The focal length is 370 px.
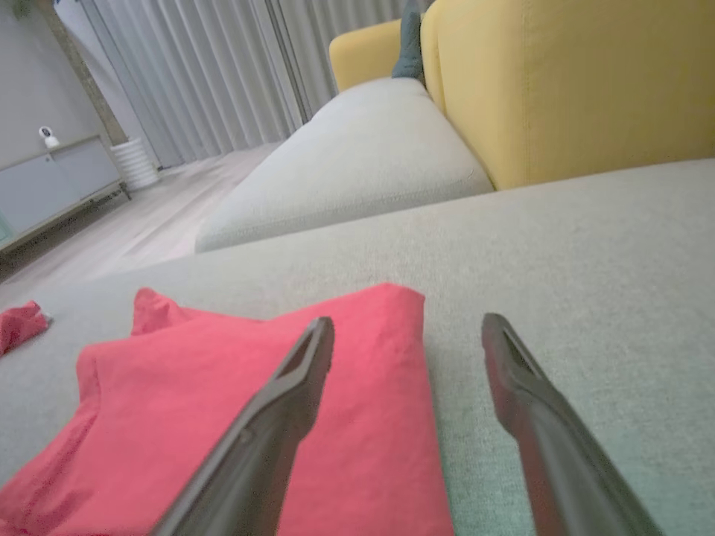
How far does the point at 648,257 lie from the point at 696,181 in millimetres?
173

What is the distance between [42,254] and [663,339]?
9.823ft

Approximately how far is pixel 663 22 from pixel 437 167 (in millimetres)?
351

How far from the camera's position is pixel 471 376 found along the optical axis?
0.619 feet

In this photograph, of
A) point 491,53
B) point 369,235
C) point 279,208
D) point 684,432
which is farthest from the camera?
point 279,208

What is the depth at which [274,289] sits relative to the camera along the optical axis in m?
0.33

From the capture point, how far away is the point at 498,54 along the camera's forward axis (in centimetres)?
51.4

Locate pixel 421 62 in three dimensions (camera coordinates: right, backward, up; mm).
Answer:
(379, -2194, 1201)

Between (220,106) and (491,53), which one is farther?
(220,106)

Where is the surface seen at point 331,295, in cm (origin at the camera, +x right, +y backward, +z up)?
(-2.1, -29.3, -2.2)

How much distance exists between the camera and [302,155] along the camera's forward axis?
35.30 inches

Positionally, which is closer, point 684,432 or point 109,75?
point 684,432

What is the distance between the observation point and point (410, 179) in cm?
63.4

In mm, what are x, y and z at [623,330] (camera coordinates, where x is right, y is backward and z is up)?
(149, -186, -35)

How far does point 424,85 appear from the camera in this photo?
2.21 m

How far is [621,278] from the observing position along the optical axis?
0.22 m

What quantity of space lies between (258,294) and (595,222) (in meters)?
0.29

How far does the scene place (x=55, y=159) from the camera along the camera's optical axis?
8.361 ft

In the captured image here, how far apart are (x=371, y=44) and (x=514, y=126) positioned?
8.001 ft

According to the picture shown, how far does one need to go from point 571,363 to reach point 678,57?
0.49 metres

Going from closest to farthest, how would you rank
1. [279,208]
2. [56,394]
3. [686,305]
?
1. [686,305]
2. [56,394]
3. [279,208]

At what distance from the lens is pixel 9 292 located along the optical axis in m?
1.92

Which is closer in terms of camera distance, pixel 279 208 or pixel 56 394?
pixel 56 394
